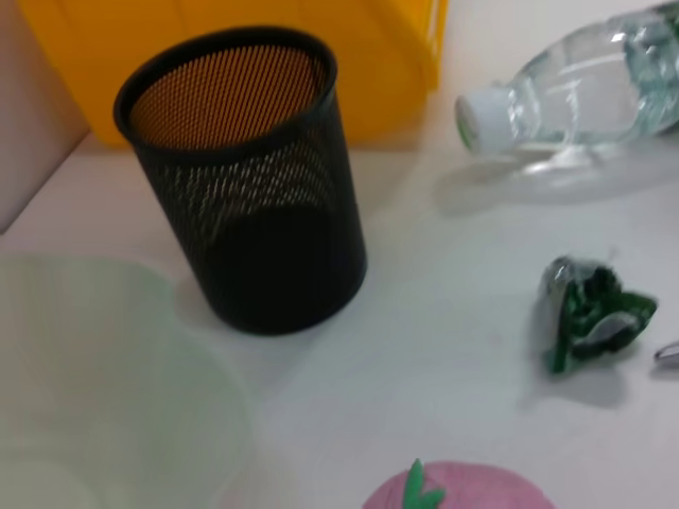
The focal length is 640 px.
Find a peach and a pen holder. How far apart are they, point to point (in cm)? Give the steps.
Peach: pixel (457, 492), depth ≈ 22.2 cm
Pen holder: pixel (254, 179), depth ≈ 22.5 cm
Gap across the image ≈ 12.8 cm
Depth gap = 22.5 - 22.2 = 0.3 cm
Total distance = √(gap across the image² + depth gap²) = √(12.8² + 0.3²) = 12.8 cm
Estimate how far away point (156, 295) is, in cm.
28.0
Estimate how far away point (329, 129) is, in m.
0.234
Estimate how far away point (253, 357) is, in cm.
27.9
